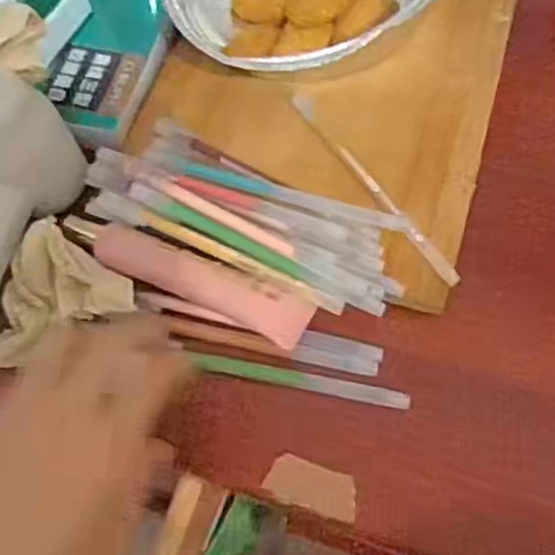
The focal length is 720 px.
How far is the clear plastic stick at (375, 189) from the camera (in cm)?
40.9
